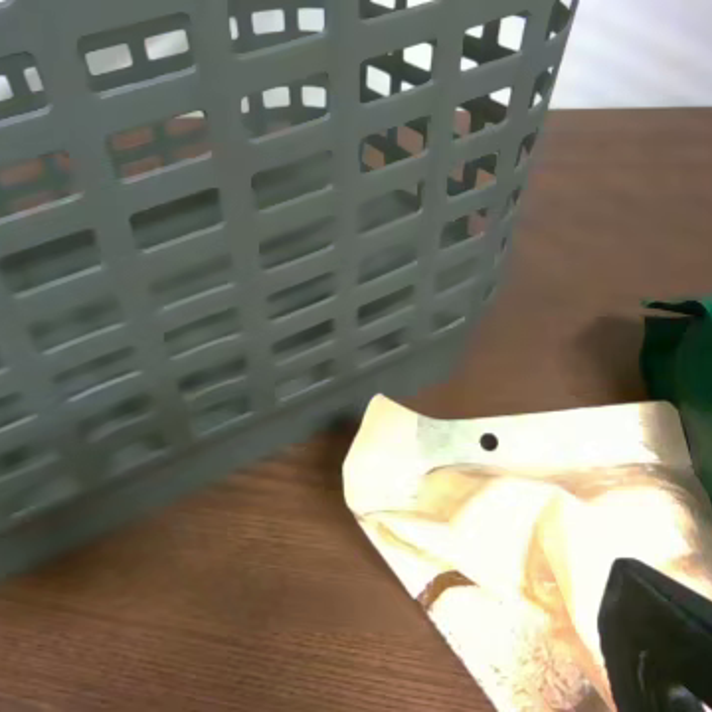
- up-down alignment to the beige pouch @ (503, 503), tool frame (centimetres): down: 6.3
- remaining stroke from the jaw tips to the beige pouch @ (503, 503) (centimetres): 10.3
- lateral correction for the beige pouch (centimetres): right: 7.2
